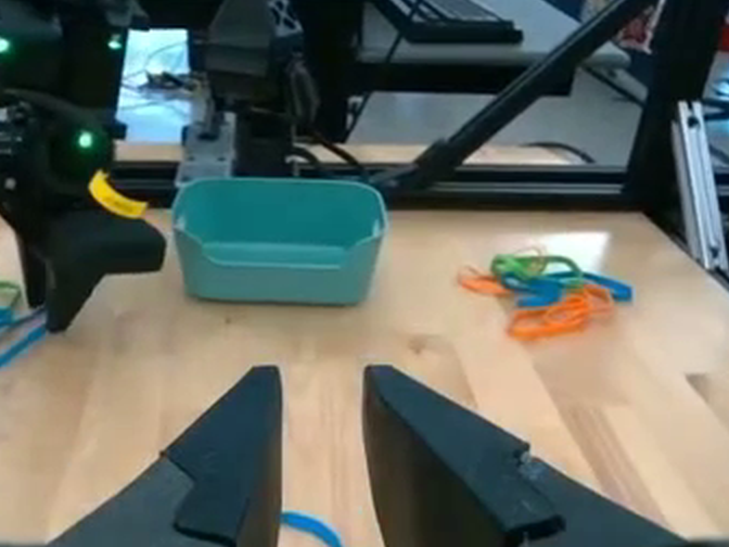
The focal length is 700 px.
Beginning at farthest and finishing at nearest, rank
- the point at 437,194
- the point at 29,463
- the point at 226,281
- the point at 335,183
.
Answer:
the point at 437,194 > the point at 335,183 > the point at 226,281 > the point at 29,463

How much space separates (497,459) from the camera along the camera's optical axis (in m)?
0.076

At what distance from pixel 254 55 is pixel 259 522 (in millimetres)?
544

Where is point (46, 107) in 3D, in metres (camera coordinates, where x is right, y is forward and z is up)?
(-0.178, 0.374, 0.094)

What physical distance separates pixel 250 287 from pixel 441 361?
141 millimetres

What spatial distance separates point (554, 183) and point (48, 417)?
20.47 inches

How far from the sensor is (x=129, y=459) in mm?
362

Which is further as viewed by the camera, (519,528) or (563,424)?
(563,424)

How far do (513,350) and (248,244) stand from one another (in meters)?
0.221

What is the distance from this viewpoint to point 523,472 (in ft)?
0.241

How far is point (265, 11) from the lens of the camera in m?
0.570

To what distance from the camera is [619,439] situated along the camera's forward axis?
0.420 metres

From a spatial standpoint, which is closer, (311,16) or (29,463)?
(29,463)

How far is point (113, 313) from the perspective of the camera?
1.575ft

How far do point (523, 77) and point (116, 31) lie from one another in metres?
0.378

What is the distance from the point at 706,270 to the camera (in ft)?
2.012

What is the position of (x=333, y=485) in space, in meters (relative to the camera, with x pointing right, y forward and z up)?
(-0.017, 0.364, -0.110)

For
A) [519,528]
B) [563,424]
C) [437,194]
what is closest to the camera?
[519,528]

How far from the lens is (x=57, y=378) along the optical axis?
412mm

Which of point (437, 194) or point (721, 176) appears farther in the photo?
point (721, 176)

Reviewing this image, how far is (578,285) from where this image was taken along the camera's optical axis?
21.78 inches

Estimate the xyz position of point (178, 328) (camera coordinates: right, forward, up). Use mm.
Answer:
(-129, 472, -38)

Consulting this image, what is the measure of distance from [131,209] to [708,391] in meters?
0.378
